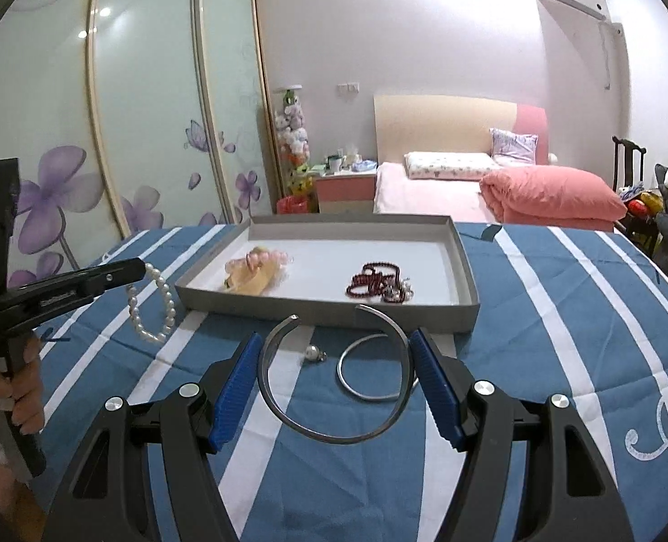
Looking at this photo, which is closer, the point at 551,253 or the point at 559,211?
the point at 551,253

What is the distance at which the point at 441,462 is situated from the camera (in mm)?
140

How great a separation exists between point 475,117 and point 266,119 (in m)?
1.685

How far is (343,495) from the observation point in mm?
131

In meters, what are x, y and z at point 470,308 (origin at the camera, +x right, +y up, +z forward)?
(0.116, -0.032, 0.215)

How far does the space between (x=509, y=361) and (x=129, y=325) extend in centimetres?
42.8

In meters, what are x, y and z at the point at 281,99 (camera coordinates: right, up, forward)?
(-0.424, 1.368, 1.907)

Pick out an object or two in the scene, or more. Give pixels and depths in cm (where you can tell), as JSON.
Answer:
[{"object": "thin silver bangle", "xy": [369, 371]}, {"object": "tray", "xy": [329, 308], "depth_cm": 24.8}, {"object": "dark red bead bracelet", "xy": [376, 280]}, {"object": "blue-and-white striped cloth", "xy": [540, 331], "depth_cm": 21.4}, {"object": "amber bangle", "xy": [259, 272]}, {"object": "wide silver open cuff bangle", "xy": [337, 439]}]

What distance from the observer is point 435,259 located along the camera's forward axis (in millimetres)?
344

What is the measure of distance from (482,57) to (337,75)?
120.3 centimetres

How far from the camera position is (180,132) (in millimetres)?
1166

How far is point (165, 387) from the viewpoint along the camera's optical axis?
0.687 feet

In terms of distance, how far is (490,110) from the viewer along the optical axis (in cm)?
165.4

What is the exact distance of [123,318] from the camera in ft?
0.985

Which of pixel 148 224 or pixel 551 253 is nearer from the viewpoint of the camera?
pixel 551 253

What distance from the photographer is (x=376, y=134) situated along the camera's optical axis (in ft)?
6.615

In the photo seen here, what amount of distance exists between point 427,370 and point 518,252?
34.1 centimetres

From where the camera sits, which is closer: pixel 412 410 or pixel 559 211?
pixel 412 410
